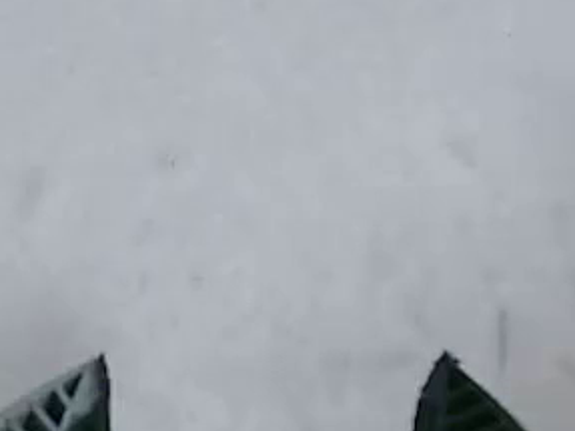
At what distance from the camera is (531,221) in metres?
0.218

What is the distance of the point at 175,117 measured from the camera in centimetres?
21.4

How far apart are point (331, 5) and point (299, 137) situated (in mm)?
42

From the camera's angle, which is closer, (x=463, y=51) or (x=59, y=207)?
(x=59, y=207)

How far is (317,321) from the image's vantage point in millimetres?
196

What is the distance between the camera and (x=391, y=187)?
215 mm

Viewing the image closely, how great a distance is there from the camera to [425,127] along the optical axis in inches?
8.85

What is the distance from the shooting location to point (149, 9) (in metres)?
0.227

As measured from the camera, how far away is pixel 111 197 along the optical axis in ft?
0.660

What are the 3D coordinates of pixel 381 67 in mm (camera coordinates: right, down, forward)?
(23, -37, 231)

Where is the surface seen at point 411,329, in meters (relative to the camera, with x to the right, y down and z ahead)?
(0.026, 0.024, 0.200)

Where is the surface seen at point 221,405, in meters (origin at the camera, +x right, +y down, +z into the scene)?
(-0.013, 0.039, 0.184)

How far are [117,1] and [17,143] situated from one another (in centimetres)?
4.9

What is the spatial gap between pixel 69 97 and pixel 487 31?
10.8cm

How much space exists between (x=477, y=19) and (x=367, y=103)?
0.135 ft

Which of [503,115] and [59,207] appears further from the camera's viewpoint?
[503,115]

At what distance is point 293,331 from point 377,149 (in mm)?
52

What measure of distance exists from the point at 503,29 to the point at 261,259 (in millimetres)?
93

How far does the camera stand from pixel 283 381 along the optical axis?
0.620 ft

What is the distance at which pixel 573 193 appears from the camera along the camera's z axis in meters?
0.223
